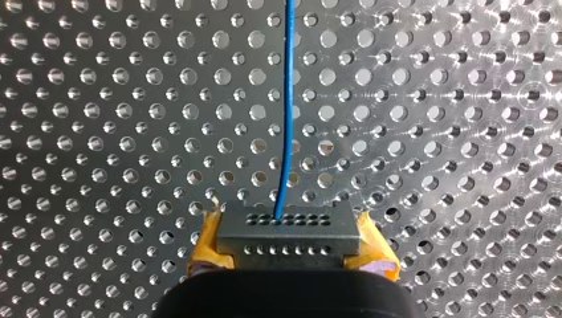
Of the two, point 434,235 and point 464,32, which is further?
point 434,235

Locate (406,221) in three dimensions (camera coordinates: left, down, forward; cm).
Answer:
(-7.4, 3.1, 24.0)

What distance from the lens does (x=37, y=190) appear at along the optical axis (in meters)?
0.256

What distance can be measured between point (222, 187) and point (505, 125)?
16.6 cm

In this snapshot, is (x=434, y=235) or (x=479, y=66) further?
(x=434, y=235)

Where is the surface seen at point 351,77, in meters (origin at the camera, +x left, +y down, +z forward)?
(-0.039, -0.052, 0.223)

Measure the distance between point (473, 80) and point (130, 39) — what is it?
0.193 m

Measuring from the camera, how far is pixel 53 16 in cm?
22.9

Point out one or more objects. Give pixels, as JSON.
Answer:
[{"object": "grey connector", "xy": [288, 232]}]

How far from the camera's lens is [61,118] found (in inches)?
9.58

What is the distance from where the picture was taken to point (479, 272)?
24.4 centimetres

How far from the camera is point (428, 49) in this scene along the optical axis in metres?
0.217

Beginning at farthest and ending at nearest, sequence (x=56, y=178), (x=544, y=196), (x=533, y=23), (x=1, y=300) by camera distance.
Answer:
(x=1, y=300), (x=56, y=178), (x=544, y=196), (x=533, y=23)

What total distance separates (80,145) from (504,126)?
24.9 cm

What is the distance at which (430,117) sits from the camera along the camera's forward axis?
0.226 meters

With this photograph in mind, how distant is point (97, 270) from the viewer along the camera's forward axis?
10.48 inches

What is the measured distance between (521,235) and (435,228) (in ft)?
0.163

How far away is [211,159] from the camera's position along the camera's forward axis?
243mm
